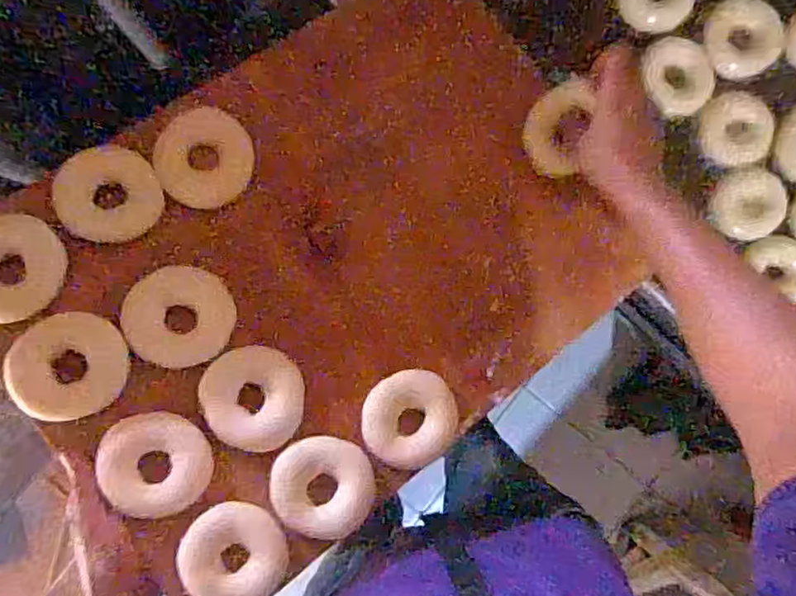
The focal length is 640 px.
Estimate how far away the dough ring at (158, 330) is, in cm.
58.7
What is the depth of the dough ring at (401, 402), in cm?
60.4
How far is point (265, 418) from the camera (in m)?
0.576
